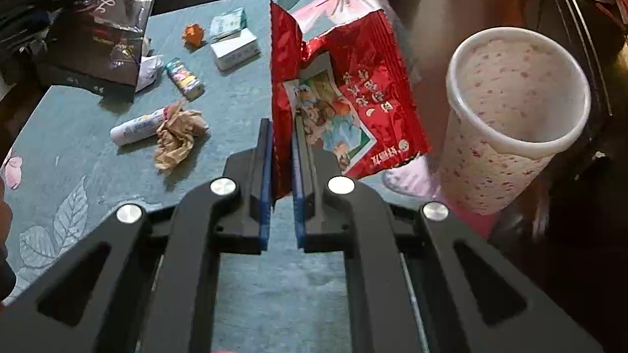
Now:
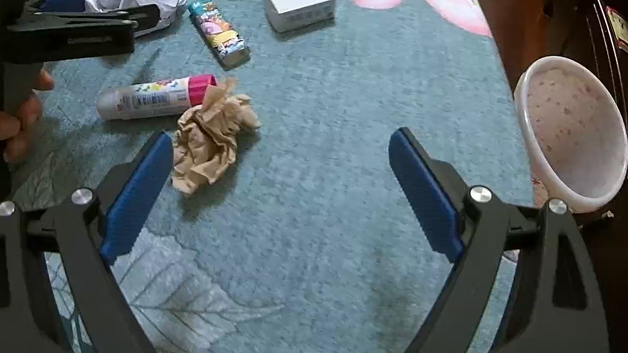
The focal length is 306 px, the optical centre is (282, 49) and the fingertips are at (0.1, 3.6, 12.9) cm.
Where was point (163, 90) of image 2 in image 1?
[149, 117]
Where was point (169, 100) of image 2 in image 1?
[153, 123]
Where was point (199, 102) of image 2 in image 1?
[171, 120]
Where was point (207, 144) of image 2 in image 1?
[175, 141]
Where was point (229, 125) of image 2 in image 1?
[185, 126]
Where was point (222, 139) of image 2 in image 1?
[182, 136]
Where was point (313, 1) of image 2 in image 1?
[240, 45]
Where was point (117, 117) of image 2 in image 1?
[125, 142]
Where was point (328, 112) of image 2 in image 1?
[253, 113]
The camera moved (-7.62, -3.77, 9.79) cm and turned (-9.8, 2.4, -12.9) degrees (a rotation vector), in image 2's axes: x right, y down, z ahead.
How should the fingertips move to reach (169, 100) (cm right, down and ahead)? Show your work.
In image 1: (153, 123)
Lens distortion: noticeable, but triangulation still works here
Corrected for the turn = (153, 123) rotated by (9.8, -2.4, 12.9) degrees = (133, 39)
Shift in y = 39 - 100 = -61 px
Pixels from centre = 39 - 49 = -10 px
Depth = (focal length * move down - pixels from centre * move ahead) / shift = (306 * (-3.77) - (-10) * 9.79) / (-61) = (-1153.62 - (-97.9)) / (-61) = -1055.72 / (-61) = 17.3 cm
Right of the camera: about -6.8 cm
Down from the camera: about 3.0 cm
From the fingertips = (right, down, depth) - fingertips = (-6.8, 3.0, 17.3) - (0.1, 3.6, 12.9) = (-6.9, -0.6, 4.4) cm
Between the fingers? no
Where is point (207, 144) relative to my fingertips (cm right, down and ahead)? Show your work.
In image 1: (175, 141)
Lens distortion: small
Corrected for the turn = (175, 141) rotated by (9.8, -2.4, 12.9) degrees = (152, 61)
Shift in y = 61 - 144 = -83 px
Pixels from centre = 61 - 49 = 12 px
Depth = (focal length * move down - pixels from centre * move ahead) / shift = (306 * (-3.77) - 12 * 9.79) / (-83) = (-1153.62 - 117.48) / (-83) = -1271.1 / (-83) = 15.3 cm
Right of the camera: about -4.0 cm
Down from the camera: about 5.0 cm
From the fingertips = (right, down, depth) - fingertips = (-4.0, 5.0, 15.3) - (0.1, 3.6, 12.9) = (-4.1, 1.4, 2.4) cm
Between the fingers? no
